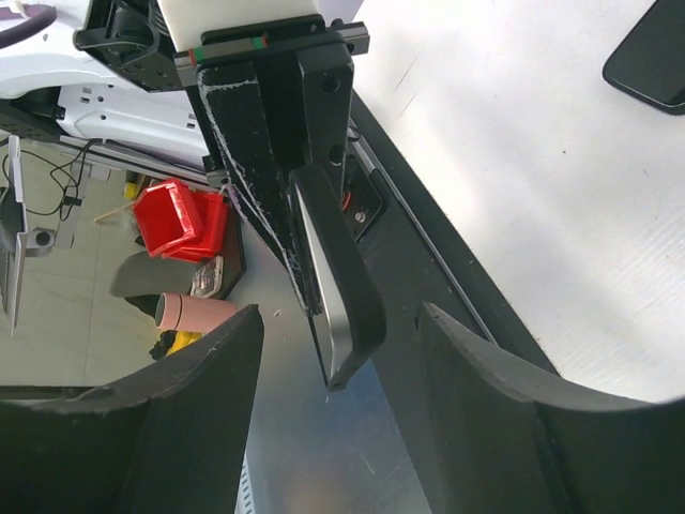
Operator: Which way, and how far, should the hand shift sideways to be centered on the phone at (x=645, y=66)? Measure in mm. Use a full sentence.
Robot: With respect to the gripper tips, the lateral displacement of the phone at (x=645, y=66) is 209 mm to the right.
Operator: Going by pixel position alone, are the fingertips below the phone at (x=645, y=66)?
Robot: Yes.
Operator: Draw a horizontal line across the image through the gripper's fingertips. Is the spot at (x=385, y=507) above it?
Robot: No.
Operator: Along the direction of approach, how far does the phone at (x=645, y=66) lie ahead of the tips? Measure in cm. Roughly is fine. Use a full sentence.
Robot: In the pointing direction, the distance still to close between the jaws and the phone at (x=645, y=66) is 20 cm.
